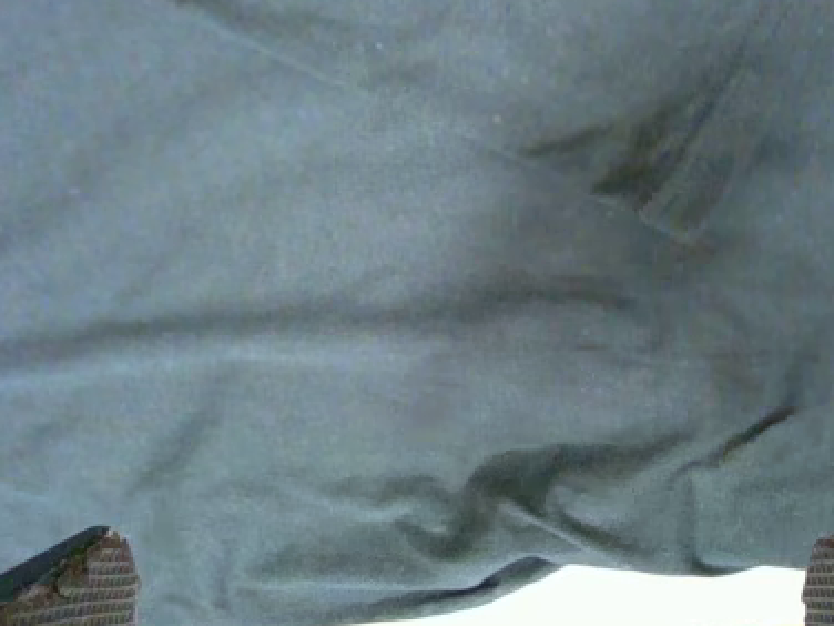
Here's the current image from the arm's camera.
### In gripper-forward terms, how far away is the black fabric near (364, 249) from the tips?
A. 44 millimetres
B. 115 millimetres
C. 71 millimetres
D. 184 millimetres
D.

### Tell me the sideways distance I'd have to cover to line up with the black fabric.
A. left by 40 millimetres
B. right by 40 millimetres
A.

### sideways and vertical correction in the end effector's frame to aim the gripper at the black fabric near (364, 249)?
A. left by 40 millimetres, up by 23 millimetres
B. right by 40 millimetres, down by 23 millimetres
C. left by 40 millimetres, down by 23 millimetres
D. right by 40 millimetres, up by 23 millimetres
C.

